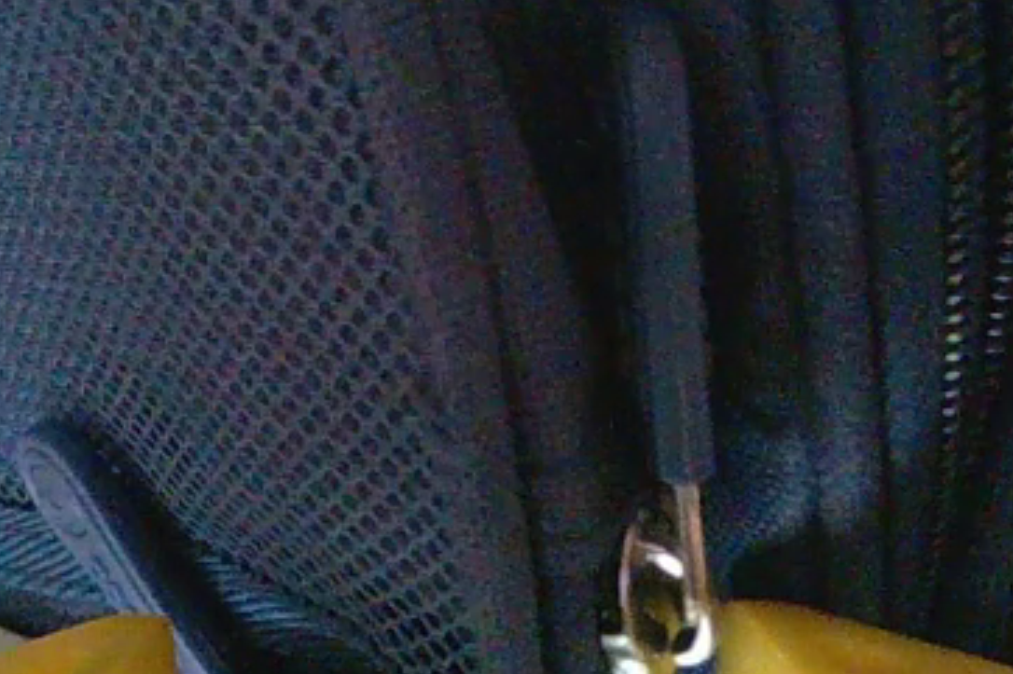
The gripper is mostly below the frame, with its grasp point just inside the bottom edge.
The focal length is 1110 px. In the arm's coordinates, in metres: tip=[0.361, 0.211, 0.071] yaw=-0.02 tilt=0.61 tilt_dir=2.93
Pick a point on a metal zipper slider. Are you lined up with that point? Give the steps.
Metal zipper slider: at (659, 602)
Where the gripper would land if lowered straight down: (443, 668)
Offset right in the image ≈ 0.016 m
Offset up in the image ≈ 0.010 m
Image right, in the arm's axes = (cos(yaw), sin(yaw)) = (cos(-0.02), sin(-0.02)) = (1.000, -0.020)
Image up, in the arm's axes = (-sin(yaw), cos(yaw)) = (0.020, 1.000)
Move = offset right × image right + offset up × image up = 0.016 × (1.000, -0.020) + 0.010 × (0.020, 1.000) = (0.016, 0.010) m
Target = tip + move = (0.361, 0.211) + (0.016, 0.010) = (0.377, 0.221) m
Distance to move = √(0.016² + 0.010²) = 0.019 m
Lined up (within 0.02 m)? 0.019 < 0.02, so yes
